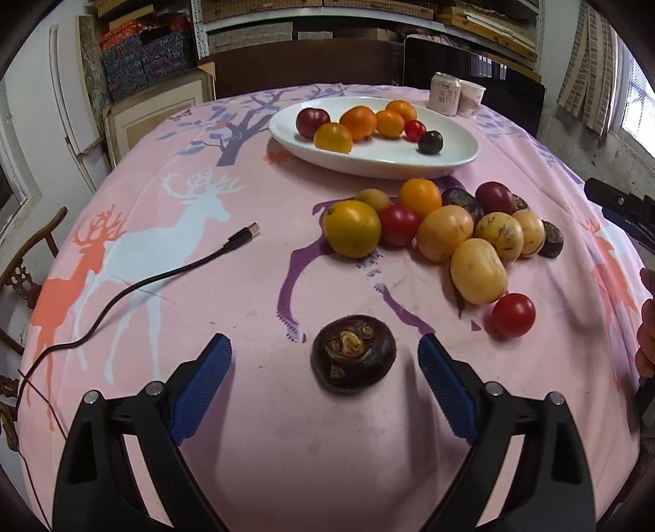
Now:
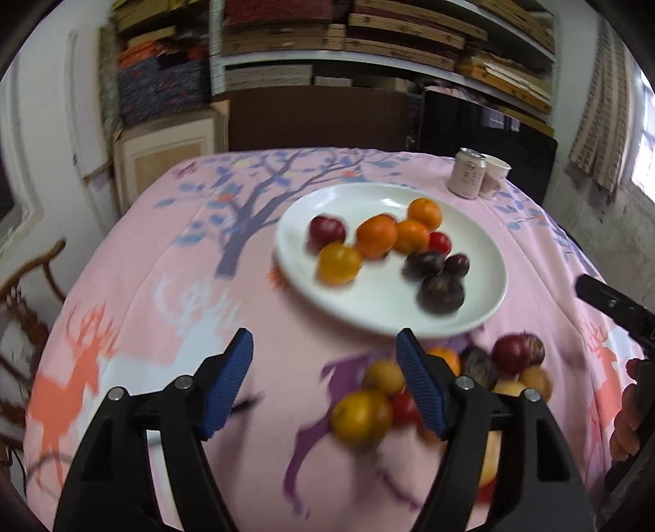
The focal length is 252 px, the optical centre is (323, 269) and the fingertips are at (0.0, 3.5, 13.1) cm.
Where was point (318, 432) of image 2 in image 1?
[313, 252]
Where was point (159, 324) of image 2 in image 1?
[165, 201]
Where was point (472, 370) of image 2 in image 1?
[454, 200]
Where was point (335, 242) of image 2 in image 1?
[323, 125]
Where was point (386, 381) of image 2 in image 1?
[374, 199]
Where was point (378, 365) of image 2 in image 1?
[366, 189]
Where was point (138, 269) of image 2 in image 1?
[146, 176]
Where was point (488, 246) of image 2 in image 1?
[461, 132]
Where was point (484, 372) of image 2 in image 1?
[466, 203]
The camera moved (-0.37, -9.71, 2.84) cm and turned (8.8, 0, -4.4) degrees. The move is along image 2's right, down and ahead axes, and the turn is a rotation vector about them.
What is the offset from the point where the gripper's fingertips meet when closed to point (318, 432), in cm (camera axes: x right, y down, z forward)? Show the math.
Match in image 1: (313, 252)
Lens distortion: too large to triangulate
Estimated depth ≈ 14.6 cm
Right of the camera ≈ -0.3 cm
Down from the camera ≈ 11.1 cm
Offset = (right, down, depth) - fingertips = (-0.3, 11.1, 14.6) - (0.0, 3.5, 13.1) = (-0.3, 7.6, 1.5) cm
Would closing now pinch that exact spot? no
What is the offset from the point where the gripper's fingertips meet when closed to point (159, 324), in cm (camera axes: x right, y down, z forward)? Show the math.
Match in image 1: (165, 201)
Lens distortion: too large to triangulate
Estimated depth ≈ 19.2 cm
Right of the camera ≈ -15.1 cm
Down from the camera ≈ 5.0 cm
Offset = (right, down, depth) - fingertips = (-15.1, 5.0, 19.2) - (0.0, 3.5, 13.1) = (-15.1, 1.5, 6.1) cm
Would closing now pinch that exact spot? no
